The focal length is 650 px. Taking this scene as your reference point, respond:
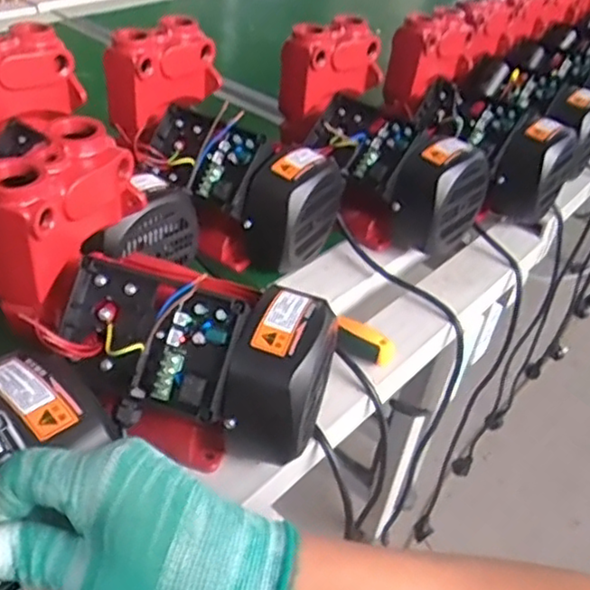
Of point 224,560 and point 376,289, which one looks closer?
point 224,560

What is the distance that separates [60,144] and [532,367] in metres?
1.189

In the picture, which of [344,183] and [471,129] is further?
[471,129]

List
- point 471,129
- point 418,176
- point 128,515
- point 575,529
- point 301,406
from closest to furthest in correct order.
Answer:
point 128,515, point 301,406, point 418,176, point 471,129, point 575,529

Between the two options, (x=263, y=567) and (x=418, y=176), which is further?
(x=418, y=176)

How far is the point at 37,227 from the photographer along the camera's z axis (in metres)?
0.408

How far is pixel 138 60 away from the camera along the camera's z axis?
64.0cm

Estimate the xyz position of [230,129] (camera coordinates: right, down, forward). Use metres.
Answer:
(-0.064, -0.165, 0.654)

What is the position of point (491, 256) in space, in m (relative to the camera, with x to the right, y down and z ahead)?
(0.232, -0.046, 0.783)

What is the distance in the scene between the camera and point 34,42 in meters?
0.624

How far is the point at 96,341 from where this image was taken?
0.463 meters

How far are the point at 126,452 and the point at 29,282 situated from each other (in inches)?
7.43

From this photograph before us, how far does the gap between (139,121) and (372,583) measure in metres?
0.526

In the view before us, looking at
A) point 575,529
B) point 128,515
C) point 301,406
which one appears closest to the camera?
point 128,515

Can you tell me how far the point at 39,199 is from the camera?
41.3 centimetres

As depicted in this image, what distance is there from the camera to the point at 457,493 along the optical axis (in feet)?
4.650

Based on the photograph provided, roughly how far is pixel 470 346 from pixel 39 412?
28.31 inches

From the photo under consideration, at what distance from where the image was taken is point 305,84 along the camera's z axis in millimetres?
741

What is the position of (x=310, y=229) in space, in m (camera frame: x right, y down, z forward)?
(0.016, -0.068, 0.684)

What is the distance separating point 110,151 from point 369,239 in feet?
1.183

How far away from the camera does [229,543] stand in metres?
0.286

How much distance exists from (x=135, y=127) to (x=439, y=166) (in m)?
0.322

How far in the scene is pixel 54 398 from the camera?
0.379 m
